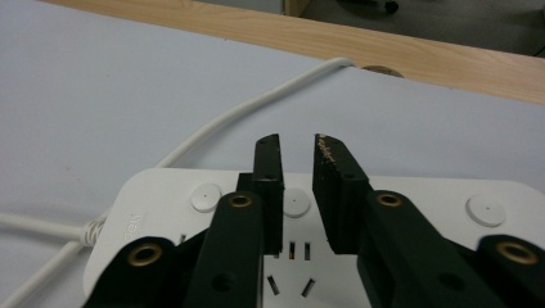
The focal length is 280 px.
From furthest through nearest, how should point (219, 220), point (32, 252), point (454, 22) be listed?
point (454, 22), point (32, 252), point (219, 220)

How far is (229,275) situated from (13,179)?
0.748 ft

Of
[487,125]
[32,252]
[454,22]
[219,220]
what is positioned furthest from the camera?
[454,22]

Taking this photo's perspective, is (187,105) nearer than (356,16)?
Yes

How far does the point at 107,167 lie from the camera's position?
0.647 ft

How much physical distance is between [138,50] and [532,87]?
14.76 inches

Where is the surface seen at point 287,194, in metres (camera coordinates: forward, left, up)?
(0.133, -0.007, -0.019)

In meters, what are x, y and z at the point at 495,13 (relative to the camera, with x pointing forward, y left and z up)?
(1.371, -1.103, 0.694)

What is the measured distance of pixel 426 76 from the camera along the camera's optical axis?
256 millimetres

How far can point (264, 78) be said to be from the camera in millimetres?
244

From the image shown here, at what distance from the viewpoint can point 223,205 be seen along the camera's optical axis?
71 millimetres

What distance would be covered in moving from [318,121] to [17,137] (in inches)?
9.46

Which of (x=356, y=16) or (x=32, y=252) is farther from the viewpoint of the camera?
(x=356, y=16)

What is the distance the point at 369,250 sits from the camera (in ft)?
0.24

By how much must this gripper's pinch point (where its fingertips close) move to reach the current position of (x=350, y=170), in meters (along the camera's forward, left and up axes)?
(-0.031, -0.014, 0.002)

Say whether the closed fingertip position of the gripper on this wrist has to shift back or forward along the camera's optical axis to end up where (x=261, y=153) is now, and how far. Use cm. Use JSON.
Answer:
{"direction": "back", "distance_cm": 1.9}

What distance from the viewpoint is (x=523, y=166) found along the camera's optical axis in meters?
0.18

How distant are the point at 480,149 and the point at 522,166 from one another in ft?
0.08

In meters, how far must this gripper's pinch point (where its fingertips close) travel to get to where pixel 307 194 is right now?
0.03

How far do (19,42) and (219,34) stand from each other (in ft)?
0.77

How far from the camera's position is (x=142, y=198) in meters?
0.14

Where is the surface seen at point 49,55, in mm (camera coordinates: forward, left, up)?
(303, 243, 107)

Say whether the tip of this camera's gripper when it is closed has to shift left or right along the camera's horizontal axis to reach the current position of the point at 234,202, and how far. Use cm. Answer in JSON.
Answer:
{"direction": "left", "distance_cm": 1.9}

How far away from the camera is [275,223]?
78 mm

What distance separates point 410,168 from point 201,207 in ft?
0.44

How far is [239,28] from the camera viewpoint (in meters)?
0.32

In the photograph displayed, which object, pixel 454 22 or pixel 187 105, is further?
pixel 454 22
